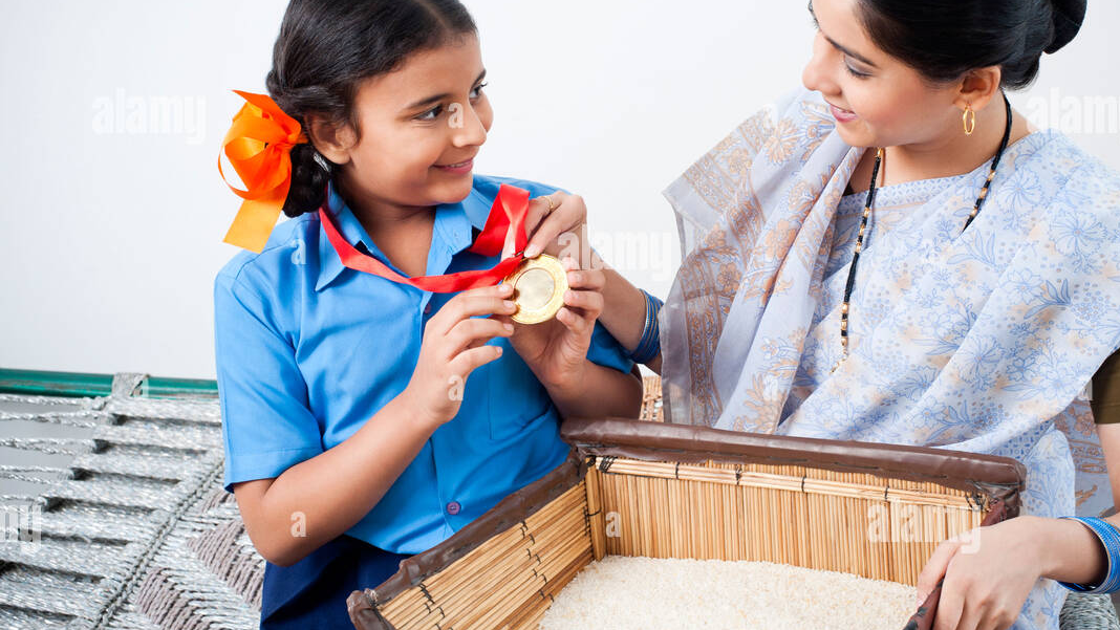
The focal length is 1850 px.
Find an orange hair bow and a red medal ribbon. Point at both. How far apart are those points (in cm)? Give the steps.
Orange hair bow: pixel (259, 167), depth ≈ 145.3 cm
Red medal ribbon: pixel (487, 243), depth ≈ 152.5 cm
Gap in the image plane ≈ 18.3 cm
Depth gap = 152.5 − 145.3 = 7.2 cm
Straight-line distance = √(gap in the image plane² + depth gap²) = √(18.3² + 7.2²) = 19.7 cm
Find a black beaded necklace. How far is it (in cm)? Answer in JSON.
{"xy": [868, 211], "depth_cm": 161.3}
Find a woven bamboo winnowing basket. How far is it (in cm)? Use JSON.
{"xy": [670, 516], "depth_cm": 154.3}
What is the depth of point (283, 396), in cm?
145.9
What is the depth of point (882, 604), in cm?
145.5
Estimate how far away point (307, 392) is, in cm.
148.8
